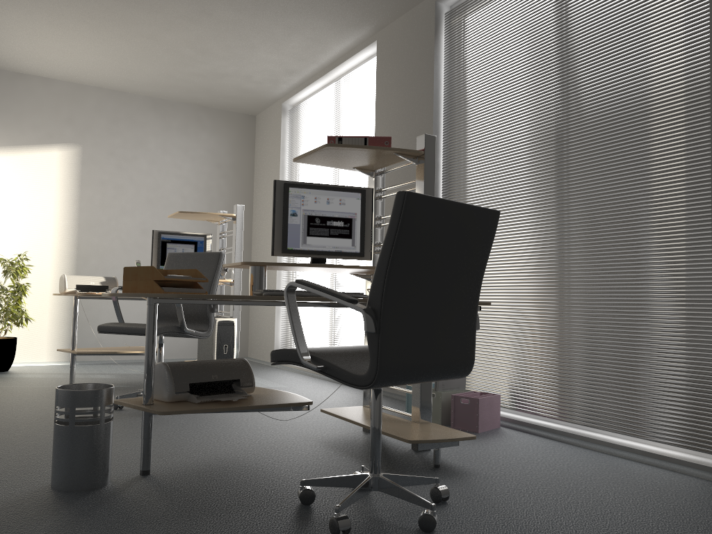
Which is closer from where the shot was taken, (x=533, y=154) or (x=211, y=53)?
(x=533, y=154)

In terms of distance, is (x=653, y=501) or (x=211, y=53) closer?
(x=653, y=501)

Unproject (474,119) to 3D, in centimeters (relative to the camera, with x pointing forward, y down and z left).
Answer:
(418, -100, -80)

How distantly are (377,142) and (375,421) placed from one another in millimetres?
1487

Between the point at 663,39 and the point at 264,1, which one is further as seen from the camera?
the point at 264,1

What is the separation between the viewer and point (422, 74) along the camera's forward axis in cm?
460

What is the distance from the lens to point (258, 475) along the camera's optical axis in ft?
8.28

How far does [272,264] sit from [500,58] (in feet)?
7.23

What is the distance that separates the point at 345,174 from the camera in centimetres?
574

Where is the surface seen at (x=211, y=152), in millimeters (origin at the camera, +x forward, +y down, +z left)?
(7312, -1356, 1719)

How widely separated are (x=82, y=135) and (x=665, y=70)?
574cm

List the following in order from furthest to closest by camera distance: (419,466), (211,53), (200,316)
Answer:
1. (211,53)
2. (200,316)
3. (419,466)

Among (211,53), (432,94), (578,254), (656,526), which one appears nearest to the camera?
(656,526)

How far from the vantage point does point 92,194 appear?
6634 millimetres

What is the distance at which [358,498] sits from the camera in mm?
2026

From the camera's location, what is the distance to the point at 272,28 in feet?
17.0

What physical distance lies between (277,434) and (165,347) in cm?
404

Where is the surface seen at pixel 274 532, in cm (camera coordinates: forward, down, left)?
(190, 82, 25)

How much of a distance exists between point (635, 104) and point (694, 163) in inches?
18.3

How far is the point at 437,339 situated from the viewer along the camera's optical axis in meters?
2.02

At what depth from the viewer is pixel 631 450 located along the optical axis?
295cm

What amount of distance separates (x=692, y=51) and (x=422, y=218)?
1.89m

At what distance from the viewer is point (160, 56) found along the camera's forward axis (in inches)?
229
